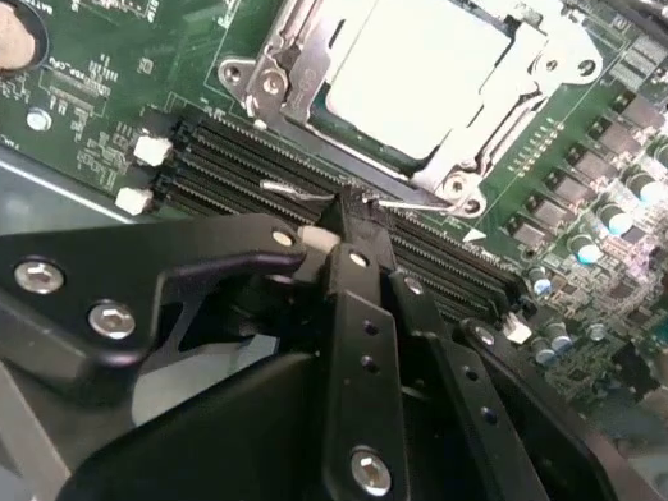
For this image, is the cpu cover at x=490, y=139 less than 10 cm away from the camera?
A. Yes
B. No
B. No

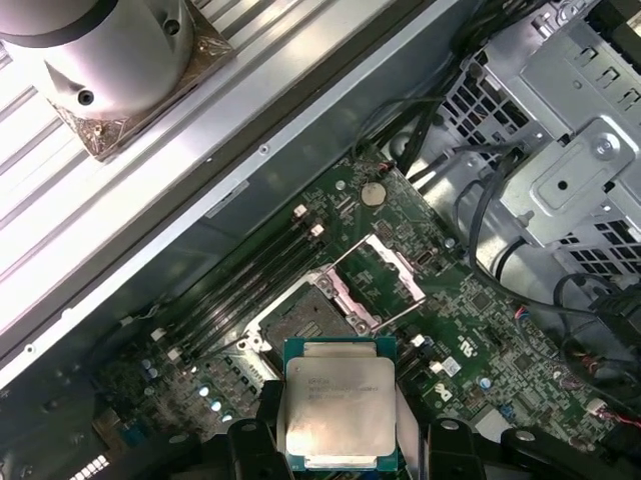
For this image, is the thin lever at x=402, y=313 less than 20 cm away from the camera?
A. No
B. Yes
A. No

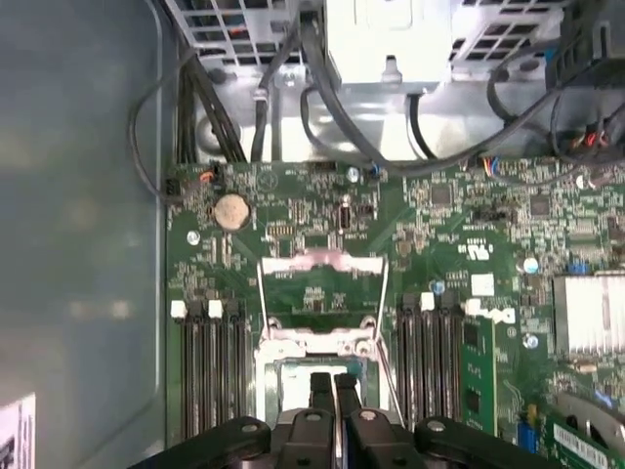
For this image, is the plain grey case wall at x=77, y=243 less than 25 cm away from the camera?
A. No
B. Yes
B. Yes

